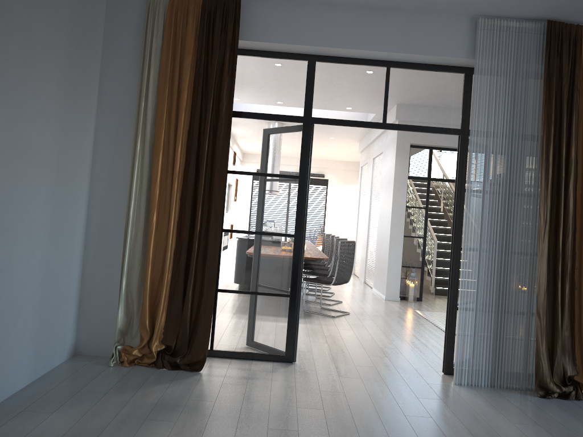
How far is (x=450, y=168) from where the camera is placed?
8838 mm

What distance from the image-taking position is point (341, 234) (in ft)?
55.7

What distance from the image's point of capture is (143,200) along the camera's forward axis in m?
4.10

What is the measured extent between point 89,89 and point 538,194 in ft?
12.3

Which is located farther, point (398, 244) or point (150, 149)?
point (398, 244)

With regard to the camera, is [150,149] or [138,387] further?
[150,149]

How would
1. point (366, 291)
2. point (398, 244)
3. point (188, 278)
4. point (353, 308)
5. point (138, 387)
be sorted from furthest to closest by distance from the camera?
point (366, 291)
point (398, 244)
point (353, 308)
point (188, 278)
point (138, 387)

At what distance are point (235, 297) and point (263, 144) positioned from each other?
1358 millimetres

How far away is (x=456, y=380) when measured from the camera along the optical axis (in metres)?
4.11

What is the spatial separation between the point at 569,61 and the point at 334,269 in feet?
14.6

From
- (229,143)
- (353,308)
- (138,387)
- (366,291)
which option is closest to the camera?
(138,387)

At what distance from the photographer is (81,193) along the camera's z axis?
13.2 ft

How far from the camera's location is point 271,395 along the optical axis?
3538 mm

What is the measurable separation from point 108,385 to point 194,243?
1.19 metres

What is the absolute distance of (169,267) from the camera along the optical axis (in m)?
4.07

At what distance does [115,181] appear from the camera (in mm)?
4182

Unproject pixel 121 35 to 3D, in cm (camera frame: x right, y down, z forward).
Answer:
(-142, -142, 422)

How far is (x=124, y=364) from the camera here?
154 inches

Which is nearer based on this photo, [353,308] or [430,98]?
[430,98]

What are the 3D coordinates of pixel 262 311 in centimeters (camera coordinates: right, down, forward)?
(-25, 92, 438)

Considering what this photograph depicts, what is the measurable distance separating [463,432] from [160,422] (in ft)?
6.08

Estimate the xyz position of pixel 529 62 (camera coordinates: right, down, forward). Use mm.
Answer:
(1992, -1196, 4219)

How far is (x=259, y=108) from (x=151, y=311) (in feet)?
6.34
